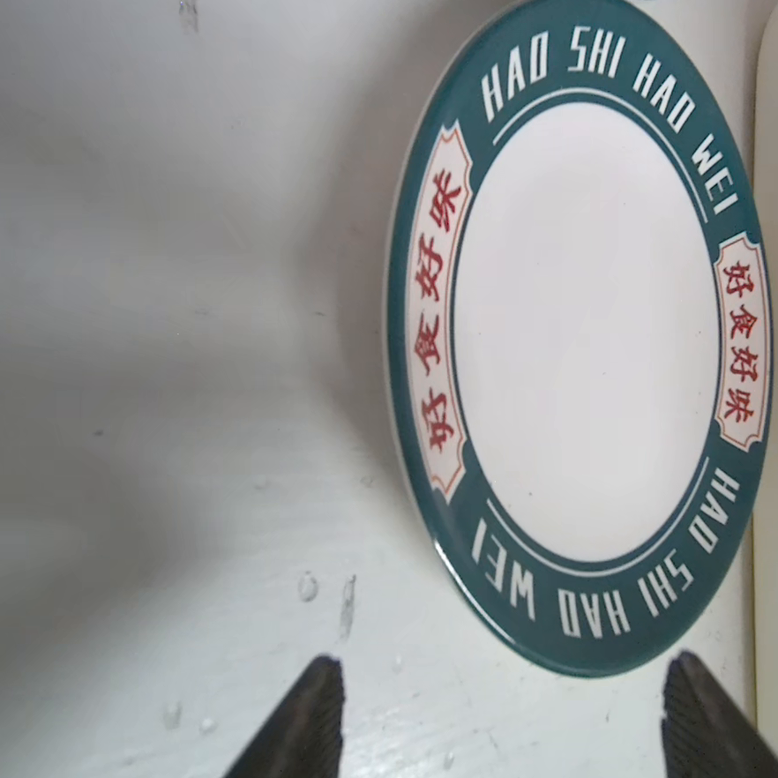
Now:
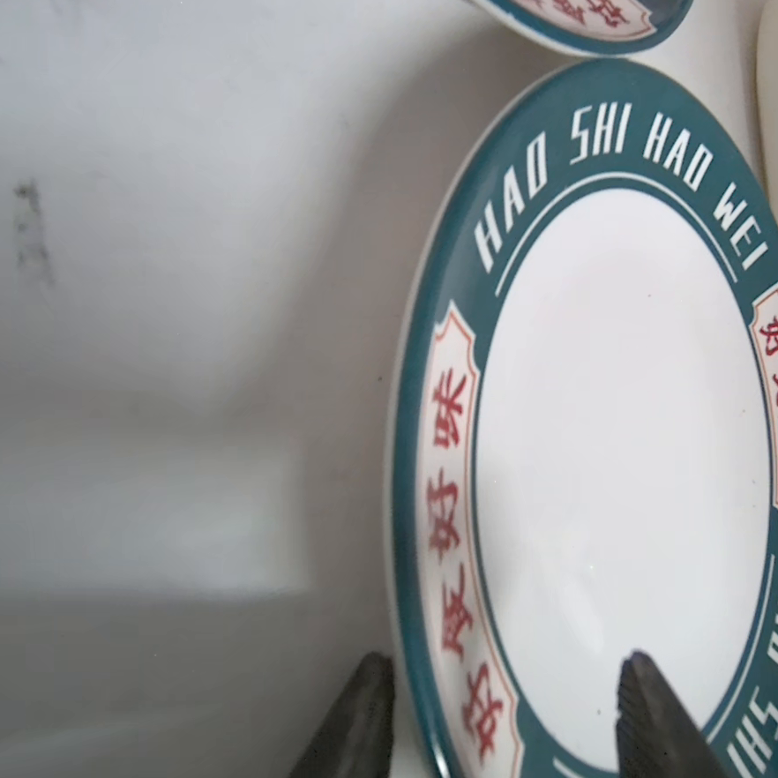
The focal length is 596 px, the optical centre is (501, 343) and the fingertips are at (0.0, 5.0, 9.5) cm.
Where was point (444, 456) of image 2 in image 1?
[435, 230]
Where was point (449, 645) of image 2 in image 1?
[420, 359]
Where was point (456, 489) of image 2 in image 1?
[441, 262]
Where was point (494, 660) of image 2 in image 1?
[452, 398]
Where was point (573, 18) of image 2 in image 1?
out of view
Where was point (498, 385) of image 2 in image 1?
[485, 219]
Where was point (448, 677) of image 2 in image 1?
[417, 383]
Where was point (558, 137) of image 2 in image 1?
[559, 43]
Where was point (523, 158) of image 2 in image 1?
[527, 45]
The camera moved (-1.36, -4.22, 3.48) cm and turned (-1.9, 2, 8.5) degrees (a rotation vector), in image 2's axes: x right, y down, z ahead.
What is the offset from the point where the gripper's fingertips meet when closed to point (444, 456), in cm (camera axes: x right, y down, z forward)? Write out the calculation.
Same point in image 1: (435, 230)
Lens distortion: small
With the camera's turn undone = (435, 230) rotated by (1.9, -2, -8.5) degrees = (396, 222)
Shift in y = 222 − 456 = -234 px
Pixels from centre = 222 − 343 = -121 px
Depth = (focal length × move down − pixels from centre × move ahead) ÷ shift = (596 × (-4.22) − (-121) × 3.48) ÷ (-234) = (-2515.12 − (-421.08)) ÷ (-234) = -2094.04 ÷ (-234) = 8.9 cm
Right of the camera = (x − centre x) × depth ÷ focal length = (444 − 501) × 8.9 ÷ 596 = -0.9 cm
Down from the camera = (y − centre y) × depth ÷ focal length = (456 − 343) × 8.9 ÷ 596 = 1.7 cm
Offset = (right, down, depth) − fingertips = (-0.9, 1.7, 8.9) − (0.0, 5.0, 9.5) = (-0.9, -3.3, -0.6) cm
If I closed now, would that point be between the fingertips? no
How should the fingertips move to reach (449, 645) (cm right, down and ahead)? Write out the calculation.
Same point in image 1: (420, 359)
Lens distortion: small
With the camera's turn undone = (420, 359) rotated by (1.9, -2, -8.5) degrees = (401, 353)
Shift in y = 353 − 645 = -292 px
Pixels from centre = 353 − 343 = 10 px
Depth = (focal length × move down − pixels from centre × move ahead) ÷ shift = (596 × (-4.22) − 10 × 3.48) ÷ (-292) = (-2515.12 − 34.8) ÷ (-292) = -2549.92 ÷ (-292) = 8.7 cm
Right of the camera ≈ -0.8 cm
Down from the camera ≈ 4.2 cm
Offset = (right, down, depth) − fingertips = (-0.8, 4.2, 8.7) − (0.0, 5.0, 9.5) = (-0.8, -0.8, -0.8) cm
If I closed now, would that point be between the fingertips? maybe
